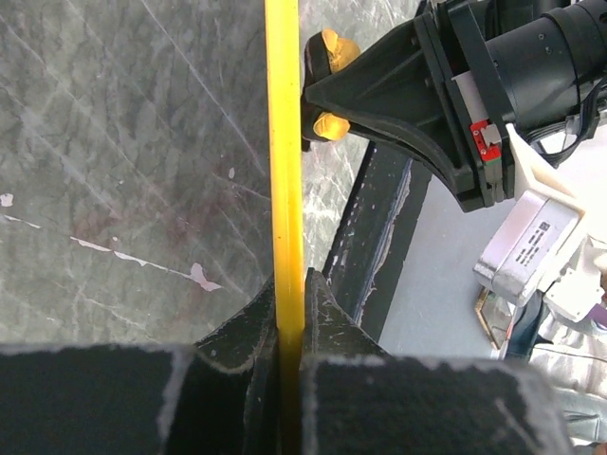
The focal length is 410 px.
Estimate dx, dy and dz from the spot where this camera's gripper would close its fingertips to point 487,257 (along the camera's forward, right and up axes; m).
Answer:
(0.015, 0.076, 0.006)

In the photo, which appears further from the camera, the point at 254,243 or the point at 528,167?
the point at 254,243

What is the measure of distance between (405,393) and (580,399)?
50.17 inches

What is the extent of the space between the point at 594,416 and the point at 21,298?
1.220 m

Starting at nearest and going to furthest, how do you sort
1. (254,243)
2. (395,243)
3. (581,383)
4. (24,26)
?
1. (24,26)
2. (254,243)
3. (395,243)
4. (581,383)

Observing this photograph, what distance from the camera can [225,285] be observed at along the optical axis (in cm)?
32.9

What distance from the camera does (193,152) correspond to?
0.295 metres

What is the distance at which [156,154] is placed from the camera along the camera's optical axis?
0.910ft

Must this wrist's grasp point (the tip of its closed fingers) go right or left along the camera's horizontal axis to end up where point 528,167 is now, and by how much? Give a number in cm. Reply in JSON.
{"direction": "right", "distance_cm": 9.4}

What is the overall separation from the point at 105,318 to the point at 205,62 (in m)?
0.187

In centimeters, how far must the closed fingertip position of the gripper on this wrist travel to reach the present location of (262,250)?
20.2

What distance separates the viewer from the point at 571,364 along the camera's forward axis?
1058 mm

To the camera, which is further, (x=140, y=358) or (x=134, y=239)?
(x=134, y=239)

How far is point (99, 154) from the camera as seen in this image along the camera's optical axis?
0.254 m

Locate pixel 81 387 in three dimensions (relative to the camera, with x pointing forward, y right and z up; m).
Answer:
(0.033, -0.018, -0.013)

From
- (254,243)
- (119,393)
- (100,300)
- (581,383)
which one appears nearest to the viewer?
(119,393)

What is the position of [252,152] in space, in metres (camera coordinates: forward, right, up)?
(0.329, -0.040, 0.060)

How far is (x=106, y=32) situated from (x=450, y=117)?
0.205 m

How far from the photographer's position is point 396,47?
0.231m

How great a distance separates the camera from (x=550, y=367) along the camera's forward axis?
106.2 centimetres

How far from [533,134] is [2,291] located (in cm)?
29.4

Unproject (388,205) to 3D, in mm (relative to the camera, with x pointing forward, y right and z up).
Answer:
(456, 96, 25)

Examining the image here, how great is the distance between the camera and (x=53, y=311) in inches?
9.78

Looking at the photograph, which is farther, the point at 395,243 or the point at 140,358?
the point at 395,243

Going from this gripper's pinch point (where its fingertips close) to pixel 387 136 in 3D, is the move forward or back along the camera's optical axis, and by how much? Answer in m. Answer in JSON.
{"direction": "forward", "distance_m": 0.096}

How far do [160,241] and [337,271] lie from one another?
7.42 inches

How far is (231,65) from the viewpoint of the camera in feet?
1.004
